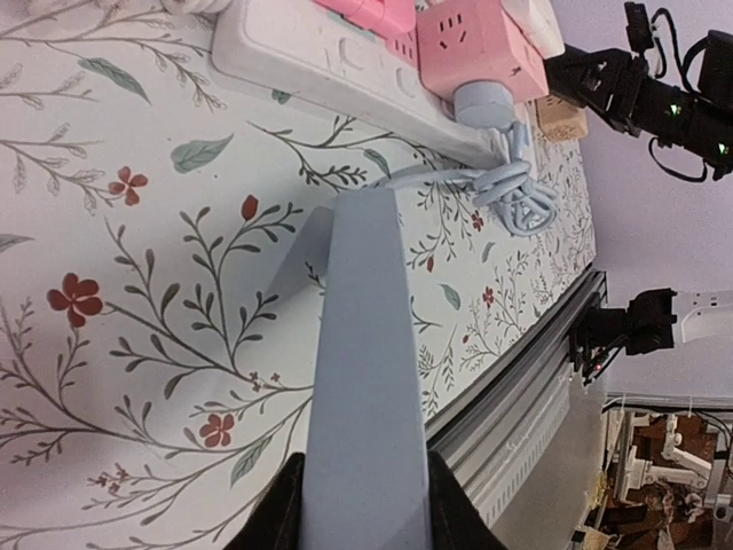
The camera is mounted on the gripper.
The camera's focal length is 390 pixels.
- Which is the closer of the two, the spot at pixel x=522, y=17 or the white strip @ x=321, y=63?
- the white strip @ x=321, y=63
- What is the depth separation between the spot at pixel x=157, y=405 and the pink cube @ x=475, y=46, the farther of the two? Roughly is fine. Write numbers in words.
- six centimetres
- For the spot at pixel x=566, y=315 and the plug @ x=487, y=105, which is farther from the camera?
- the spot at pixel x=566, y=315
- Of the spot at pixel x=537, y=371 and the spot at pixel x=183, y=469, which is a longer way from the camera?
- the spot at pixel x=537, y=371
- Please tell me the depth of the spot at pixel x=144, y=290 as seen from the camera. Roughly is fine. Write numbers in words.
- thirteen centimetres
- Taking depth into account, what's the distance between the spot at pixel x=157, y=405 and the pink cube @ x=475, y=46? Roughly is fine. Write numbers in words.
- twenty-four centimetres
- What's the camera depth reading for the spot at pixel x=674, y=224? Roughly is fine. Write numbers in words.
- fifty-eight centimetres
- Find the real distance, not the image one, between the white strip @ x=321, y=63 and the spot at pixel x=674, y=224. Roughly is fine. Write numbers in words.
- seventy-four centimetres
